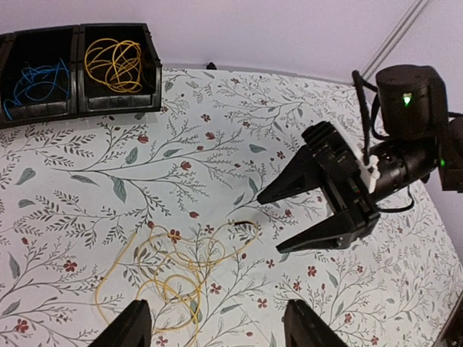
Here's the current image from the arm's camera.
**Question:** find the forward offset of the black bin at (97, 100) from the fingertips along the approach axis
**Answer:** 27.6 centimetres

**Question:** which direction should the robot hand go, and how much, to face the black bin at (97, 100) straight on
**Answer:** left 16.5 centimetres, up 4.8 centimetres

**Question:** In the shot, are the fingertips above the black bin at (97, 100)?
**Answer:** no

